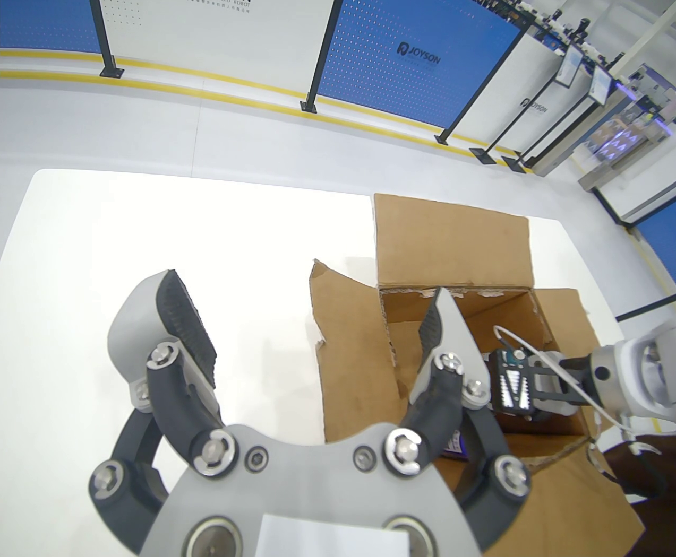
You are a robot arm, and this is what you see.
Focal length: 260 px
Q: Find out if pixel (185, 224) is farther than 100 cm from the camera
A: No.
